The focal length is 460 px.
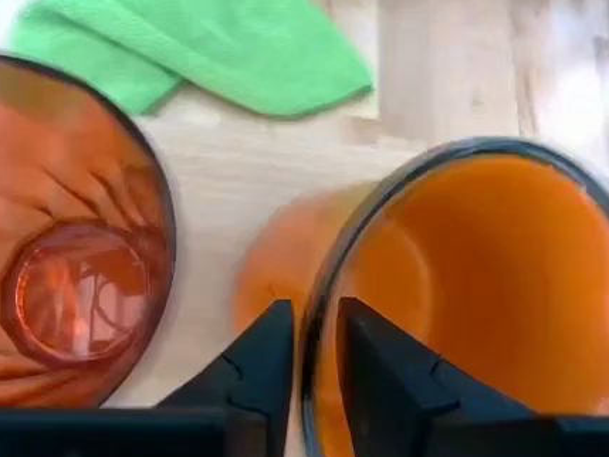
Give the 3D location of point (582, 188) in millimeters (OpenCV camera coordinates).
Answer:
(78, -11, 135)

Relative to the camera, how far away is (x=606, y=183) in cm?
45.7

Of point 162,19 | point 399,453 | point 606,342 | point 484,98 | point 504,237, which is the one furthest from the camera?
point 484,98

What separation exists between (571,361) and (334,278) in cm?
9.0

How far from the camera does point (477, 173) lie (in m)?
0.138

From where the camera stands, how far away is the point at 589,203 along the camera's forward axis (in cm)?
13.5

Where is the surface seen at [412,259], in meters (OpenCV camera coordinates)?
(0.042, 0.012, 0.183)

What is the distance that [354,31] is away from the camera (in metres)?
0.436

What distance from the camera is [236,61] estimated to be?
1.306 ft

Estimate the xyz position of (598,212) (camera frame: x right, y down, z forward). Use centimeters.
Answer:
(8.3, -0.5, 13.5)

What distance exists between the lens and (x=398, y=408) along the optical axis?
0.221 feet

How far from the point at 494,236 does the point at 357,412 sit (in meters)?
0.096

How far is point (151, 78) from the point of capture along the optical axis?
37.0 centimetres

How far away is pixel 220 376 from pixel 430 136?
0.398m

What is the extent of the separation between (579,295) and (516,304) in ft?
0.068

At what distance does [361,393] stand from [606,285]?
94mm

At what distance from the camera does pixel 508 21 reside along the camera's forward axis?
479mm

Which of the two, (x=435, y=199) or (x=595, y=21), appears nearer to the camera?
(x=435, y=199)

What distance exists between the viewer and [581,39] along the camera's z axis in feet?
1.619

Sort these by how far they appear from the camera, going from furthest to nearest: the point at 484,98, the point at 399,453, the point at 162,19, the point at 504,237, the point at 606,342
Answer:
the point at 484,98 → the point at 162,19 → the point at 504,237 → the point at 606,342 → the point at 399,453

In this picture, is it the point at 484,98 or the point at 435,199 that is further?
the point at 484,98

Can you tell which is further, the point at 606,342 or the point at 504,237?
the point at 504,237

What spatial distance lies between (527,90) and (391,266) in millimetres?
368
